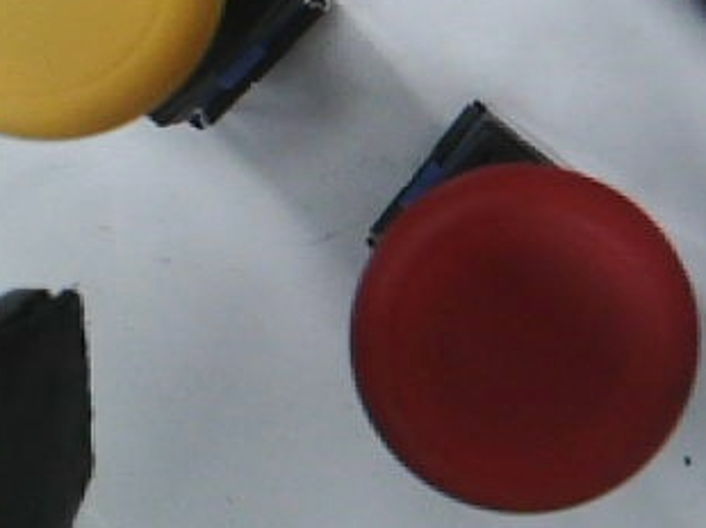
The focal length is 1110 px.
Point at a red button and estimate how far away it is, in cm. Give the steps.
Position in the image: (522, 303)
Endpoints: (401, 460), (646, 216)
Apparent span = √((646 − 401)² + (460 − 216)²) = 346 px
True span ≈ 3.8 cm
Distance from the camera = focal length × true span / apparent span = 1110 × 3.8 / 346 = 12.2 cm
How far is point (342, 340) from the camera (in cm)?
19.6
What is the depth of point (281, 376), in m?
0.20
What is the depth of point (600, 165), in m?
0.20
